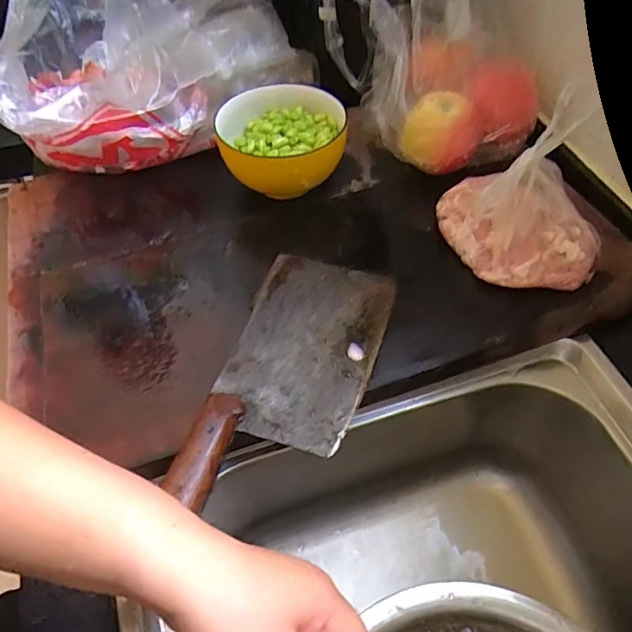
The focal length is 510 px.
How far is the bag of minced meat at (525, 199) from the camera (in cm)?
45.8
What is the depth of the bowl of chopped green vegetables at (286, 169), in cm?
54.4
